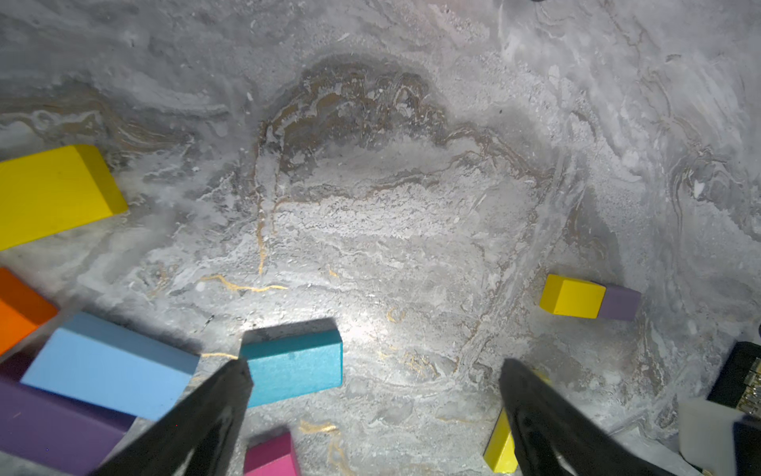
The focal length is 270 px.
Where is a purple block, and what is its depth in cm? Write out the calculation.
Position in the image: (622, 298)
Edge pixels: (615, 319), (624, 287)
Size in pixels = √((624 − 615)² + (319 − 287)²) = 33 px
Physical size ≈ 3.0 cm
Distance = focal length × physical size ÷ size in pixels = 270 × 3.0 ÷ 33 = 24.5 cm
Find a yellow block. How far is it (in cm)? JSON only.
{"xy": [59, 192], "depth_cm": 10.9}
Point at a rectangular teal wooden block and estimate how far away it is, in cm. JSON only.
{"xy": [294, 365], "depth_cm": 15.7}
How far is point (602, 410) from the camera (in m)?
0.304
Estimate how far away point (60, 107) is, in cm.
11.6
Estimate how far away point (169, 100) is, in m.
0.128
